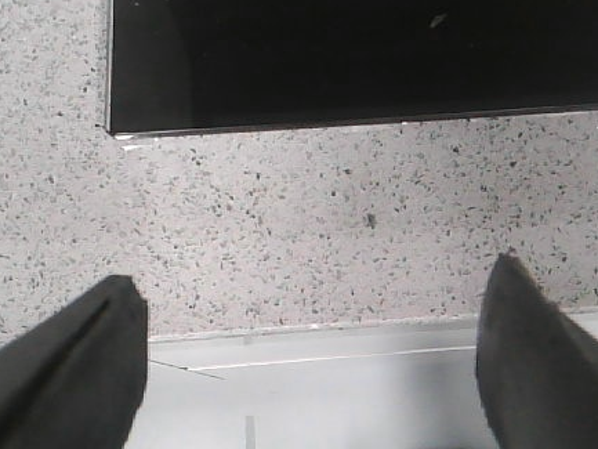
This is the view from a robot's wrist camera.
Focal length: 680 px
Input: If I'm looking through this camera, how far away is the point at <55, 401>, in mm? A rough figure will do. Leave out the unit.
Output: 85
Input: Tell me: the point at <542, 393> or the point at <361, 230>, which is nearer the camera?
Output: point at <542, 393>
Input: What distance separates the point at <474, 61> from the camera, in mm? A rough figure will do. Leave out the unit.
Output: 295
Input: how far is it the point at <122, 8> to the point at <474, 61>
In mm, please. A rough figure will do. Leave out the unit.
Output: 161
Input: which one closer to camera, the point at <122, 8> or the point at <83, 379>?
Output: point at <83, 379>
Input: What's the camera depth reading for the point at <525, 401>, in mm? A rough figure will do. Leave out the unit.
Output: 99
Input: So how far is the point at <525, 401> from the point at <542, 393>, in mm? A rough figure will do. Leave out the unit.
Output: 5
